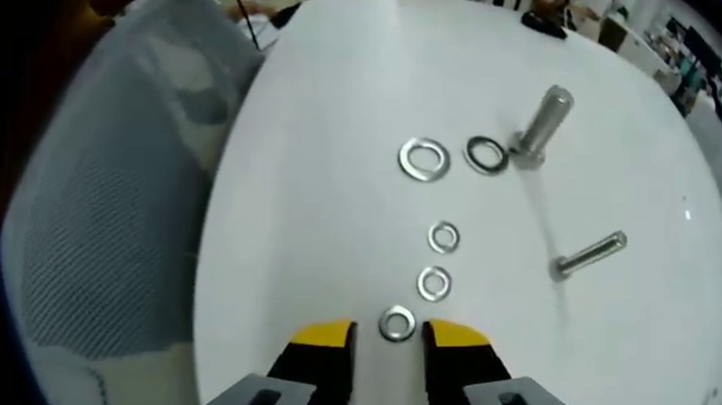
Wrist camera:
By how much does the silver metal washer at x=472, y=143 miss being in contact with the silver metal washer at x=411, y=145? 13 millimeters
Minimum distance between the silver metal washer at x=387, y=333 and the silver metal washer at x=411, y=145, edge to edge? 79 millimeters
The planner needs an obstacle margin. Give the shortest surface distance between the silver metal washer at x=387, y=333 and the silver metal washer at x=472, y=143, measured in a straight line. 103 millimeters
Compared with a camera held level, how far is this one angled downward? 62°
